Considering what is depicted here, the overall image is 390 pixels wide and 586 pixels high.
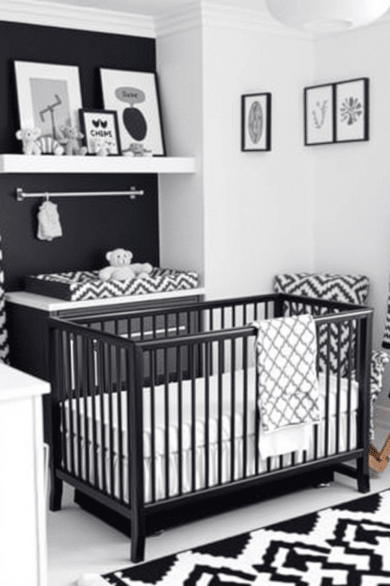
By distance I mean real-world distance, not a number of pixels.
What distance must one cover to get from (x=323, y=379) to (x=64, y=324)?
3.80 ft

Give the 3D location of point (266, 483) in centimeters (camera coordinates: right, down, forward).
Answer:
(27, 73, 333)

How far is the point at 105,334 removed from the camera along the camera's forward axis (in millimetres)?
2953

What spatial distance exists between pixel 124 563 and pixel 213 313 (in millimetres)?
1727

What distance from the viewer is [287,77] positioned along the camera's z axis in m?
4.62

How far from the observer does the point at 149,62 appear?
15.0 feet

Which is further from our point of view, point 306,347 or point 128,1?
point 128,1

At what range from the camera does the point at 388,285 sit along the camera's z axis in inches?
173

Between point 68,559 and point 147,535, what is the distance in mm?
299

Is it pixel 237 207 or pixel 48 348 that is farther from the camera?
pixel 237 207

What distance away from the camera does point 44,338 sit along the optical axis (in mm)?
3340

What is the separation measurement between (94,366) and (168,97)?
1.66 metres

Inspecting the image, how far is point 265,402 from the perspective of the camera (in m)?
3.11

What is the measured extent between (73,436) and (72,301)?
87cm

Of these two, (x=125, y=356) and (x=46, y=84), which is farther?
(x=46, y=84)

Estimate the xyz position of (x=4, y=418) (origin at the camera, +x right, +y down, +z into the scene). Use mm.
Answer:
(-467, 306, 2135)

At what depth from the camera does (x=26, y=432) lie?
2178 millimetres

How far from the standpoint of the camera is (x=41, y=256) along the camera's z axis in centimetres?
430

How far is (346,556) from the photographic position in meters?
2.89

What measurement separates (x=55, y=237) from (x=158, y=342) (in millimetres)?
1628

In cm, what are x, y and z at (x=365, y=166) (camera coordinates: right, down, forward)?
(88, -65, 448)
